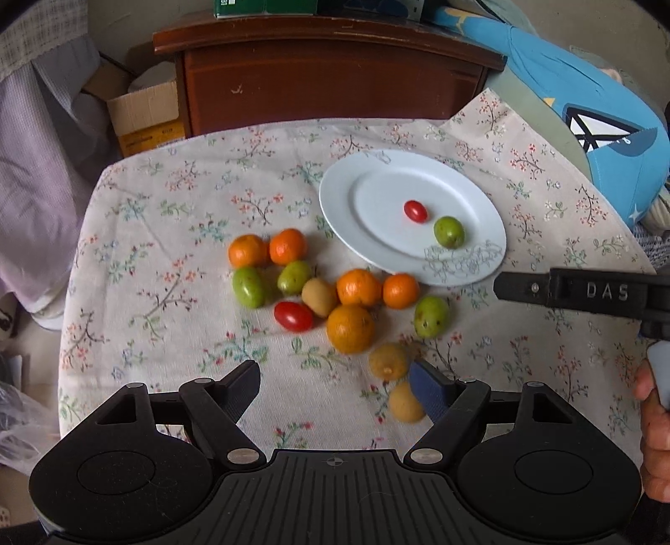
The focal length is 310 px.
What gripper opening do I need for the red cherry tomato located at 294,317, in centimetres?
To fit around the red cherry tomato located at 294,317, the fingers should spread 2.8 cm.
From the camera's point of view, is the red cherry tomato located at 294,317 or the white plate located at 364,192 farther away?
For the white plate located at 364,192 versus the red cherry tomato located at 294,317, the deeper object is the white plate.
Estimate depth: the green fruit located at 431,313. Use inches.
The green fruit located at 431,313 is at a depth of 8.8 in.
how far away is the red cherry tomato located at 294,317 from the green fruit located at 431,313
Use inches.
Measured point to point, the green fruit located at 431,313 and the red cherry tomato located at 294,317 are 3.9 in apart.
